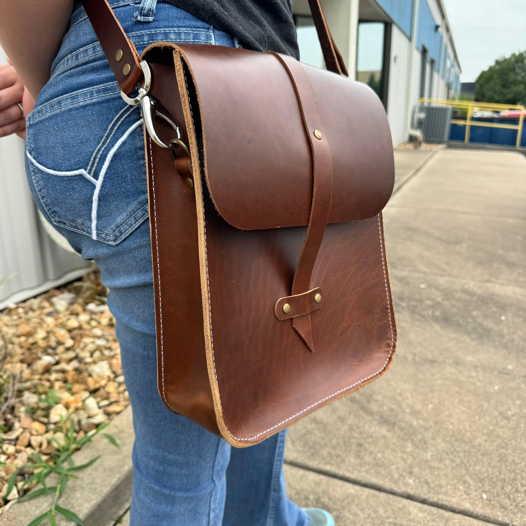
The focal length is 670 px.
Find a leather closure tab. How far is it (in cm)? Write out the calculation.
Position in the image: (317, 188)
Opposite edges: (298, 62), (313, 350)
Span in the image = √((313 − 298)² + (350 − 62)²) = 288 px
Actual span ≈ 19.0 cm
Distance = focal length × actual span ÷ span in the image = 670 × 19.0 ÷ 288 = 44.2 cm
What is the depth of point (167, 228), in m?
0.405
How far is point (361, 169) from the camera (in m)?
0.485
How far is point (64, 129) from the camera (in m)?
0.408
